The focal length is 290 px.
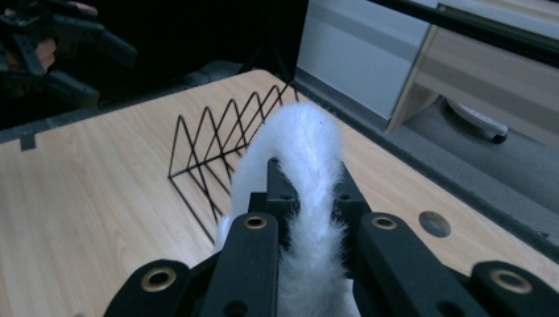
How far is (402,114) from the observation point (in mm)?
1598

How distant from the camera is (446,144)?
1.58 meters

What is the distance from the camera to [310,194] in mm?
88

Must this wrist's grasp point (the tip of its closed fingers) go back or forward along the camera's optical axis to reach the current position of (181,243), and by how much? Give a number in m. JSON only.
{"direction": "forward", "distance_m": 0.270}

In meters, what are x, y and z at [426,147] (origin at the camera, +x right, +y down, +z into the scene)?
(0.800, -0.059, 1.549)

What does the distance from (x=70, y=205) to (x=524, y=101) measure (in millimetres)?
1484

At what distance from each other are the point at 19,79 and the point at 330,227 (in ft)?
0.96

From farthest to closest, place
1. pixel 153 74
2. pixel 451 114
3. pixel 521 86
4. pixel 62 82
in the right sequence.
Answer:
pixel 451 114
pixel 153 74
pixel 521 86
pixel 62 82

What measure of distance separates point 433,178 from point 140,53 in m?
1.60

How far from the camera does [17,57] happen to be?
24.5 cm

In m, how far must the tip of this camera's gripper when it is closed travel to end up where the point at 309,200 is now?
0.03

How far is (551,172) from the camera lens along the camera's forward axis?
4.890 ft

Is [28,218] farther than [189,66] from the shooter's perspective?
No

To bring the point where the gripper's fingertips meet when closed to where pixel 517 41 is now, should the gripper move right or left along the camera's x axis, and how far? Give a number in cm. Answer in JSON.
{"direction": "right", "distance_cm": 66.1}

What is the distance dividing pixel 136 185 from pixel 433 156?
147.4 cm

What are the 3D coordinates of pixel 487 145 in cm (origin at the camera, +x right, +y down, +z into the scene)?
(117.9, -7.0, 161.1)

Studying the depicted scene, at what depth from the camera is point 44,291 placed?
0.32m

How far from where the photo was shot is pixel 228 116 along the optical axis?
0.60m

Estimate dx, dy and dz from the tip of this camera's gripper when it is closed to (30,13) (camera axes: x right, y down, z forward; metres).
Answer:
(-0.243, -0.143, 0.158)

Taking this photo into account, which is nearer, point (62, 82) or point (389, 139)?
point (62, 82)

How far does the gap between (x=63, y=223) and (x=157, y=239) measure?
0.13 metres

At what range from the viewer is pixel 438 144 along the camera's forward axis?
1.58 metres

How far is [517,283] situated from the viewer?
0.173 feet

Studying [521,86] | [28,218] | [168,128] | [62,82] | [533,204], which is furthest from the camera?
[533,204]

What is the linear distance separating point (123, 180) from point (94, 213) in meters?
0.07

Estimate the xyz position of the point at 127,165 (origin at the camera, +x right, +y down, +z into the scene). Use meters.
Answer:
(-0.253, 0.012, 0.475)

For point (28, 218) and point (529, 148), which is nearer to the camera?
point (28, 218)
